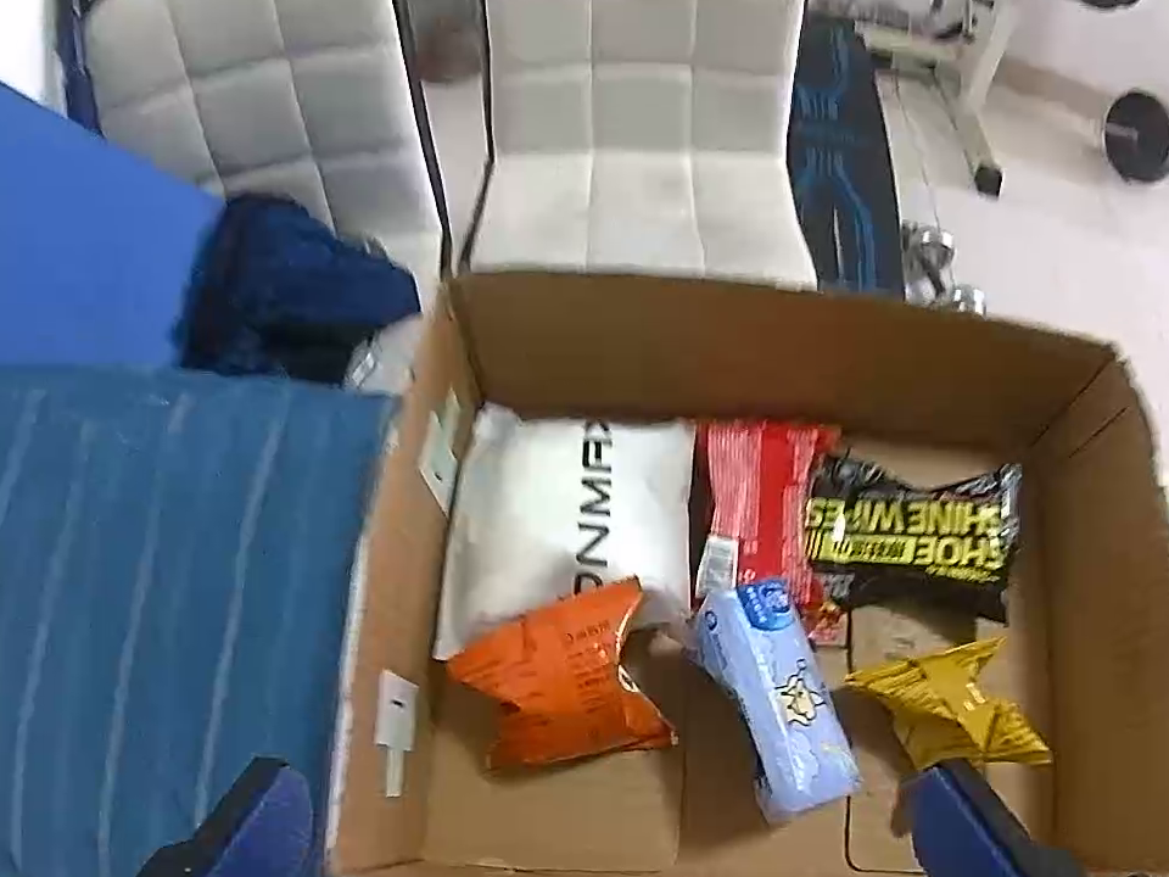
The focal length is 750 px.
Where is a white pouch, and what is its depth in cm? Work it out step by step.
Position in the image: (557, 506)
Opposite edges: (449, 530), (687, 552)
Size in pixels = sqrt((687 - 449)^2 + (552 - 530)^2) = 239 px
True size ≈ 10.8 cm
Distance = focal length * true size / size in pixels = 750 * 10.8 / 239 = 33.9 cm
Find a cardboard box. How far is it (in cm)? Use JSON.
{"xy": [645, 836], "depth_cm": 32.7}
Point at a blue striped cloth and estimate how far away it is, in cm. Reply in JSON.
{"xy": [56, 599], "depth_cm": 35.3}
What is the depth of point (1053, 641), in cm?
35.4
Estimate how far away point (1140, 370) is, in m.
1.339
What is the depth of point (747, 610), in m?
0.293
